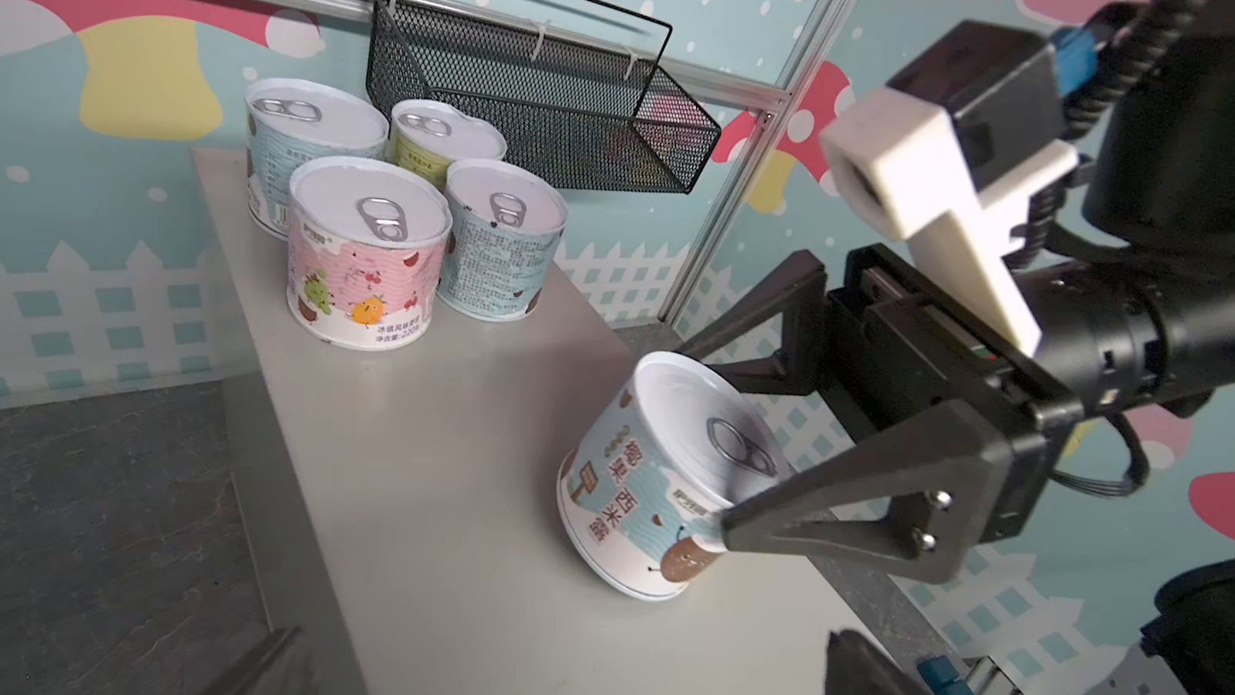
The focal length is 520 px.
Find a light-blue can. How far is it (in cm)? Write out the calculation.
Location: (506, 205)
Opposite edges: (498, 320), (509, 164)
Span in the image = sqrt((509 - 498)**2 + (320 - 164)**2) = 156 px
Actual span ~ 9.4 cm
Depth = focal length * actual span / span in the image = 520 * 9.4 / 156 = 31.3 cm
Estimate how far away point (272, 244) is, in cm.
30.1
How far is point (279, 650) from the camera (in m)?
0.086
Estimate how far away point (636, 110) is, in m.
0.705
